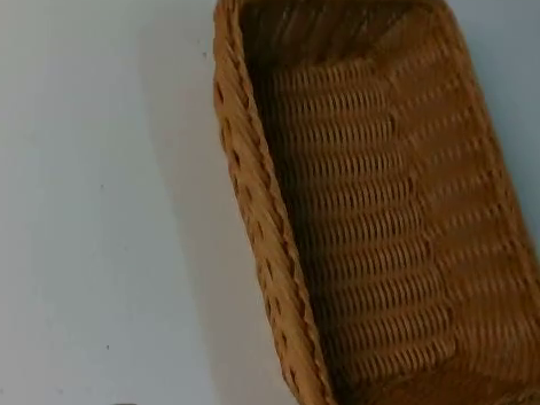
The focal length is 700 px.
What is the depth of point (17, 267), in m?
0.391
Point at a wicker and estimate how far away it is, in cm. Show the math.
Location: (398, 274)
Edges: (249, 237), (505, 170)
Apparent span = sqrt((505 - 249)^2 + (237 - 170)^2) = 265 px
Real span: about 17.5 cm
Distance = focal length * real span / apparent span = 700 * 17.5 / 265 = 46.2 cm
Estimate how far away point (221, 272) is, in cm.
43.6
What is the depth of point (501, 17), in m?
0.619
